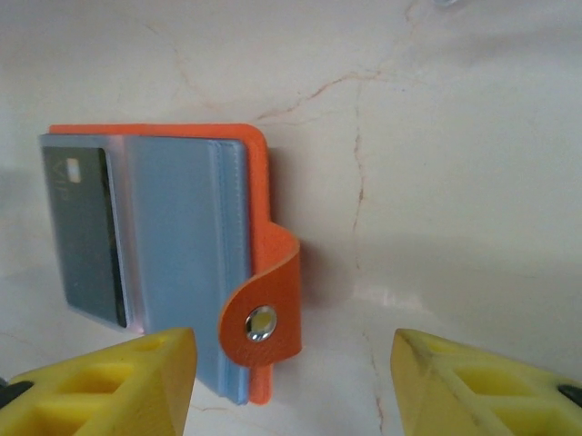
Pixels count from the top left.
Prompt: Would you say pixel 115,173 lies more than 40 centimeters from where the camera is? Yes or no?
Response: No.

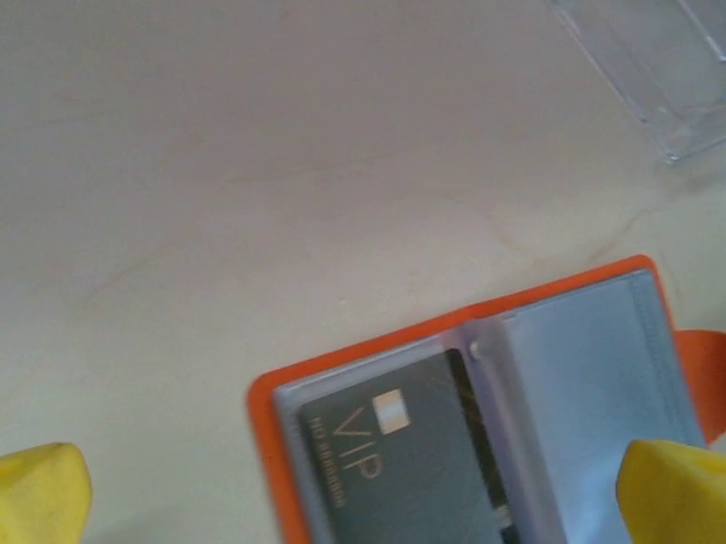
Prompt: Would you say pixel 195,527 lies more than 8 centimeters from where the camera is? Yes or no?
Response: Yes.

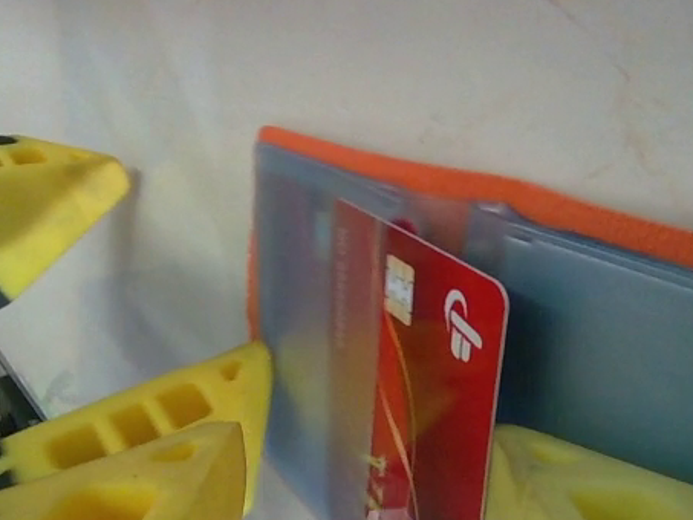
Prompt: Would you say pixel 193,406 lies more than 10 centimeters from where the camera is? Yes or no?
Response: Yes.

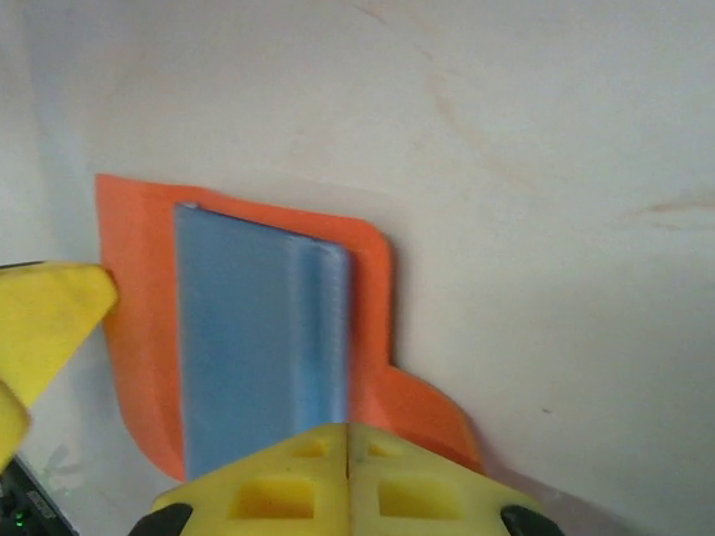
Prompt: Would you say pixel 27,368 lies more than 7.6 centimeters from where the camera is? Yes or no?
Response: Yes.

